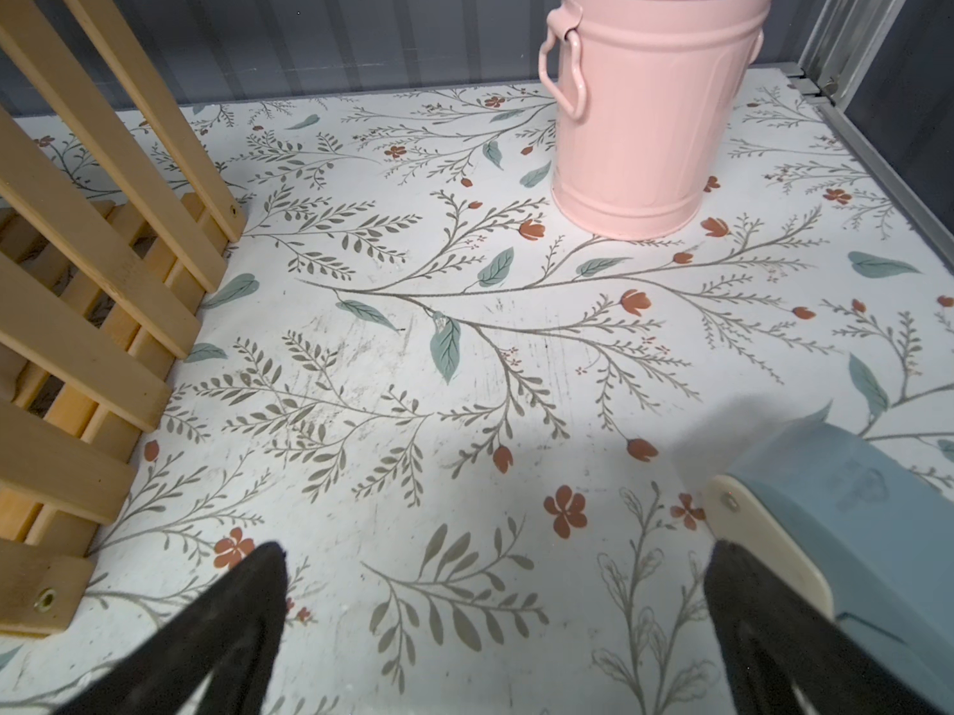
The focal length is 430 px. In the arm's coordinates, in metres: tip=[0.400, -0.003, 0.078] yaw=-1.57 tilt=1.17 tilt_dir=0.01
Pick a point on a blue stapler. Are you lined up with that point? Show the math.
Blue stapler: pixel (858, 577)
Where the gripper would land, going straight down: (516, 624)
Offset right in the picture: about 0.093 m
Offset up in the picture: about 0.005 m
Picture right, in the arm's axes = (cos(yaw), sin(yaw)) = (cos(-1.57), sin(-1.57)) = (0.001, -1.000)
Picture up, in the arm's axes = (-sin(yaw), cos(yaw)) = (1.000, 0.001)
Move = offset right * picture right + offset up * picture up = 0.093 * (0.001, -1.000) + 0.005 * (1.000, 0.001) = (0.005, -0.093) m
Target = tip + move = (0.400, -0.003) + (0.005, -0.093) = (0.405, -0.096) m
Length of the move = sqrt(0.005^2 + (-0.093)^2) = 0.093 m
Lined up (within 0.02 m)? 0.093 >= 0.02, so no
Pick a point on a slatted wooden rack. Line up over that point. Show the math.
Slatted wooden rack: pixel (2, 577)
Where the gripper would land, going straight down: (516, 624)
Offset right in the picture: about -0.164 m
Offset up in the picture: about 0.008 m
Picture right, in the arm's axes = (cos(yaw), sin(yaw)) = (cos(-1.57), sin(-1.57)) = (0.001, -1.000)
Picture up, in the arm's axes = (-sin(yaw), cos(yaw)) = (1.000, 0.001)
Move = offset right * picture right + offset up * picture up = -0.164 * (0.001, -1.000) + 0.008 * (1.000, 0.001) = (0.008, 0.164) m
Target = tip + move = (0.400, -0.003) + (0.008, 0.164) = (0.408, 0.161) m
Length of the move = sqrt(0.008^2 + 0.164^2) = 0.164 m
Lined up already (within 0.02 m)? 0.164 >= 0.02, so no
